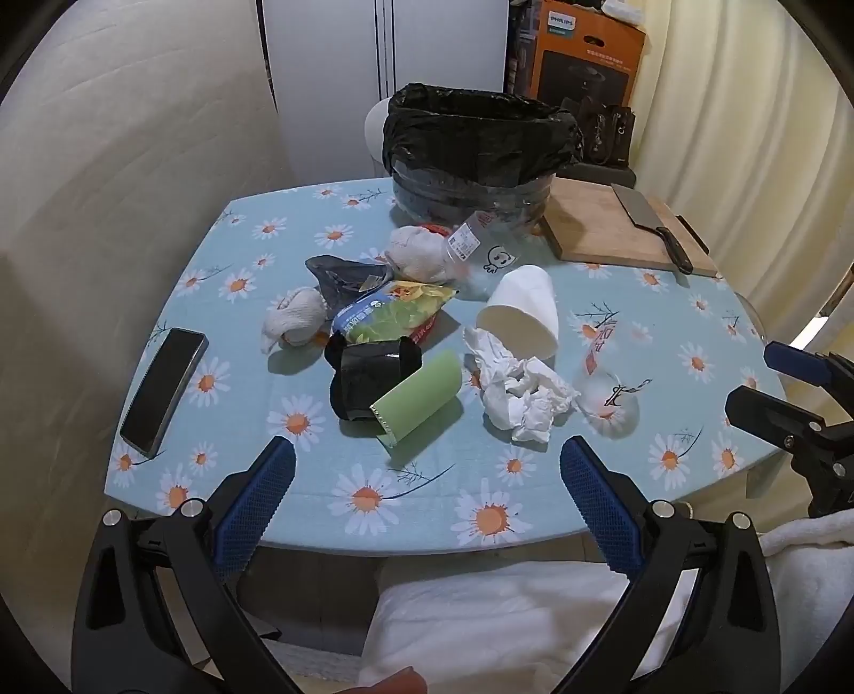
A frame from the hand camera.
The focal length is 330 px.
1. Between the snack wrapper and the cleaver, which would max() with key set to pixel x return, the snack wrapper or the cleaver?
The cleaver.
2. In a photo editor, should I drag the phone left or right to bring it horizontally closer to the tipped white paper cup?
Right.
3. Which side of the phone would I tap, right or left as seen in the image, to move it farther from the cleaver?
Right.
4. When the wooden cutting board at pixel (619,230) is dragged toward the photo's centre, which side of it leads, left or right?
Left.
5. Compared with the cleaver, does the black liner need the focus ring turned more toward minimum focus?
Yes.
